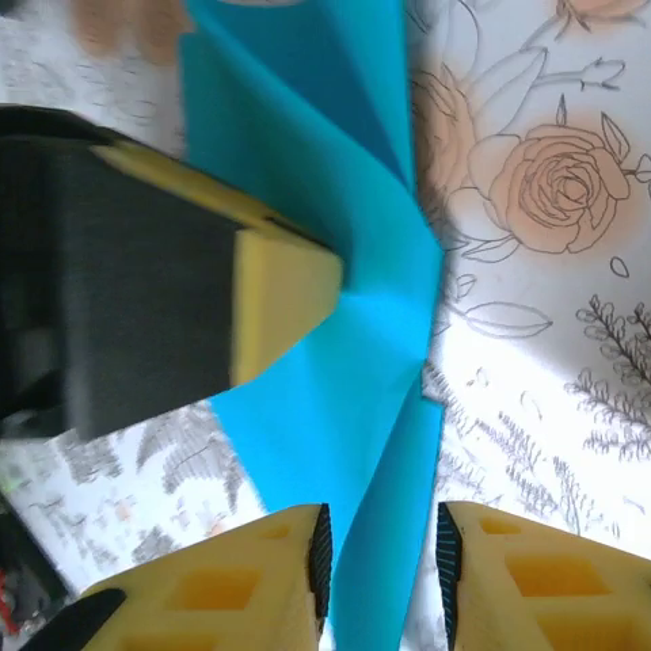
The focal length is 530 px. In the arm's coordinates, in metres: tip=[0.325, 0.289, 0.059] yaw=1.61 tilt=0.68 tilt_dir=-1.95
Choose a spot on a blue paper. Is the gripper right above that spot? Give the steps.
Blue paper: pixel (297, 114)
Going straight down, the gripper lands at: (495, 440)
Offset right in the image ≈ -0.053 m
Offset up in the image ≈ 0.082 m
Image right, in the arm's axes = (cos(yaw), sin(yaw)) = (cos(1.61), sin(1.61)) = (-0.039, 0.999)
Image up, in the arm's axes = (-sin(yaw), cos(yaw)) = (-0.999, -0.039)
Move = offset right × image right + offset up × image up = -0.053 × (-0.039, 0.999) + 0.082 × (-0.999, -0.039) = (-0.080, -0.056) m
New position = tip + move = (0.325, 0.289) + (-0.080, -0.056) = (0.245, 0.233) m
Distance to move = √((-0.080)² + (-0.056)²) = 0.098 m
Lined up (within 0.02 m)? 0.098 ≥ 0.02, so no
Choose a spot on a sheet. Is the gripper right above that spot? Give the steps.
Sheet: pixel (616, 369)
Going straight down, the gripper lands at: (495, 440)
Offset right in the image ≈ 0.027 m
Offset up in the image ≈ 0.022 m
Image right, in the arm's axes = (cos(yaw), sin(yaw)) = (cos(1.61), sin(1.61)) = (-0.039, 0.999)
Image up, in the arm's axes = (-sin(yaw), cos(yaw)) = (-0.999, -0.039)
Move = offset right × image right + offset up × image up = 0.027 × (-0.039, 0.999) + 0.022 × (-0.999, -0.039) = (-0.023, 0.026) m
New position = tip + move = (0.325, 0.289) + (-0.023, 0.026) = (0.302, 0.315) m
Distance to move = √((-0.023)² + 0.026²) = 0.035 m
Lined up (within 0.02 m)? 0.035 ≥ 0.02, so no
